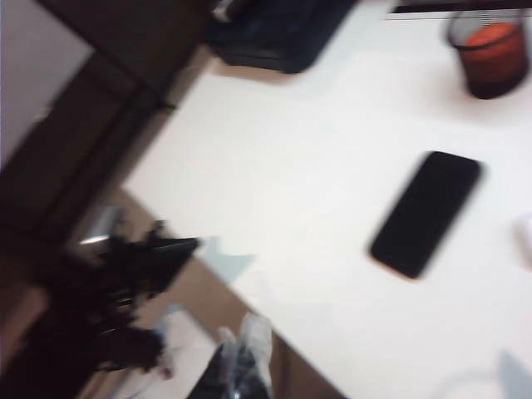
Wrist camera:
the phone at pixel 416,224_width: 0.07 m
the phone at pixel 416,224 length: 0.16 m
the phone at pixel 416,224 range from camera: 0.47 m
